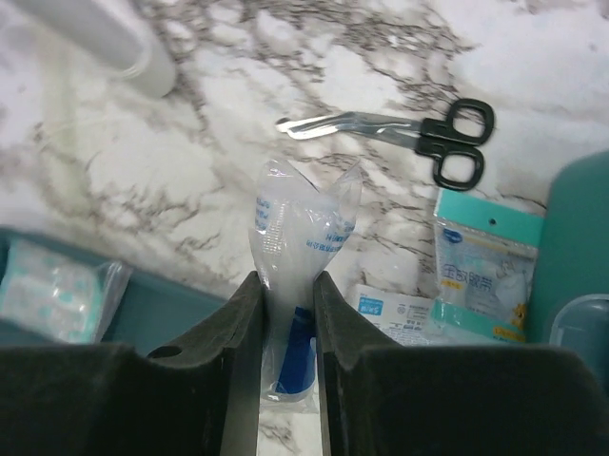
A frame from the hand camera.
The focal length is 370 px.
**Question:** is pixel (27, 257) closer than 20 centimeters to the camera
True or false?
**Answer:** false

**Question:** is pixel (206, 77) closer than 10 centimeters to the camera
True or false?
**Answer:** false

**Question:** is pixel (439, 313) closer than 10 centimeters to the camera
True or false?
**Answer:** false

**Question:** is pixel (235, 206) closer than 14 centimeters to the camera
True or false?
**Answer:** false

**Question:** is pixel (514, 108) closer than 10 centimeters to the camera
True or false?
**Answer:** false

